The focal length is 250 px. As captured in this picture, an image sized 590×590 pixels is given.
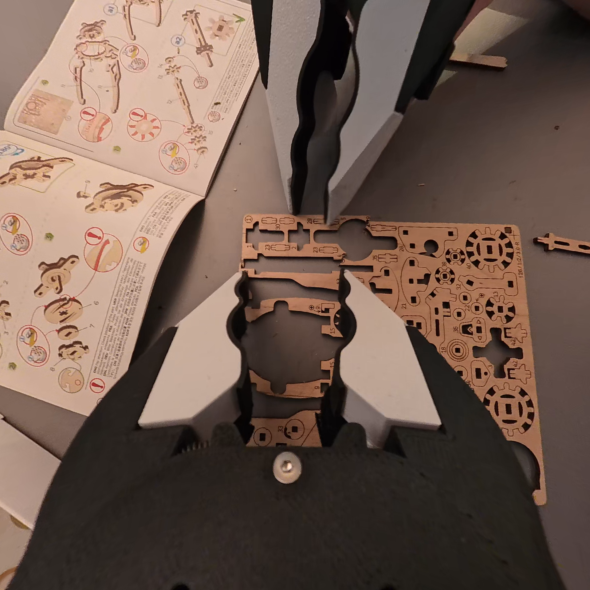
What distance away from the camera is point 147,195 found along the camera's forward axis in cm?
15.1

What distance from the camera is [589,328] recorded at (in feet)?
0.528

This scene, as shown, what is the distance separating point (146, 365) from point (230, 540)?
0.054m

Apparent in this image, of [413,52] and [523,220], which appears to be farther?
[523,220]

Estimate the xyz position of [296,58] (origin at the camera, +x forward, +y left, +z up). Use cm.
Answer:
(11.6, -0.1, 11.1)

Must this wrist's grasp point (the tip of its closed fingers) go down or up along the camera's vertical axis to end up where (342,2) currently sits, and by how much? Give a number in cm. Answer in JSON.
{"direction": "up", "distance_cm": 11.8}

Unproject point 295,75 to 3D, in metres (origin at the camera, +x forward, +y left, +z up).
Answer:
(0.119, 0.000, 0.106)

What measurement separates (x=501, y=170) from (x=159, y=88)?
0.807 feet

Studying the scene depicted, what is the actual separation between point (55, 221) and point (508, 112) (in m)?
0.309

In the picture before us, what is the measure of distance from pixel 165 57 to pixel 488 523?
0.915 ft

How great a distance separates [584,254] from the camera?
0.168 metres

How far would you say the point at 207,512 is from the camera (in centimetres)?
4.4

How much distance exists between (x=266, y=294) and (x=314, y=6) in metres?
0.134

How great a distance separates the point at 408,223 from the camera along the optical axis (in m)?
0.163

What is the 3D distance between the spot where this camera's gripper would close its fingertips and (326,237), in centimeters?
3.4

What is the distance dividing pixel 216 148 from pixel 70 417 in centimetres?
18.8

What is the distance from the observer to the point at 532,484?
5.74 inches

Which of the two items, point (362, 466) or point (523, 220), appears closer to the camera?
point (362, 466)

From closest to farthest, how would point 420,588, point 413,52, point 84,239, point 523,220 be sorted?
point 420,588 < point 413,52 < point 84,239 < point 523,220

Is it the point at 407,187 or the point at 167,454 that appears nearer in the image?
the point at 167,454

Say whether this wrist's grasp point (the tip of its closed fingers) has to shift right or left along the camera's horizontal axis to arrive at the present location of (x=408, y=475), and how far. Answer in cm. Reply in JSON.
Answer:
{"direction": "right", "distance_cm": 2.3}

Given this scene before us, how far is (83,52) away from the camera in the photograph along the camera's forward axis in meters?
0.174

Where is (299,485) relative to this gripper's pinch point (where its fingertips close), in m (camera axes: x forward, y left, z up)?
(-0.105, -0.001, -0.051)

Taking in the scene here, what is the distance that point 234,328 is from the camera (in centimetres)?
10.1

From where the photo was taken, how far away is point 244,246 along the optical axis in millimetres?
158

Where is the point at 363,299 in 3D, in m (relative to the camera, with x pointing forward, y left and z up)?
(0.106, -0.030, -0.002)

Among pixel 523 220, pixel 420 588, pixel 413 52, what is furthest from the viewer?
pixel 523 220
